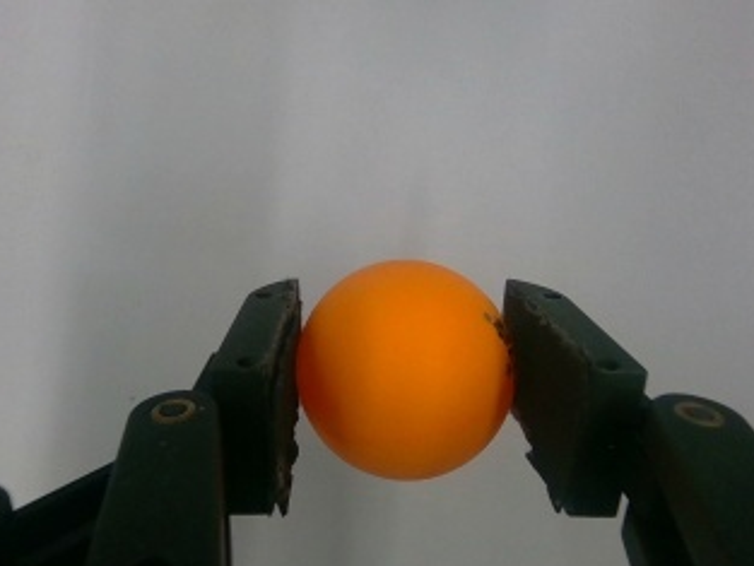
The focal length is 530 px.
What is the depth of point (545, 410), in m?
0.076
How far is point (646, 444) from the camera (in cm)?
6.3
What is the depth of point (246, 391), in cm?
6.7
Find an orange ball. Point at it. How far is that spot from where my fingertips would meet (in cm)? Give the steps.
Where the fingertips would meet: at (401, 324), depth ~ 11.4 cm
Orange ball: at (403, 369), depth ~ 7.3 cm
Ahead = object depth - fingertip depth = 7.3 - 11.4 = -4.1 cm
Right of the fingertips ~ -0.3 cm
Down from the fingertips ~ 0.4 cm
Total distance = sqrt(ahead**2 + right**2 + down**2) = sqrt((-4.1)**2 + (-0.3)**2 + 0.4**2) = 4.1 cm
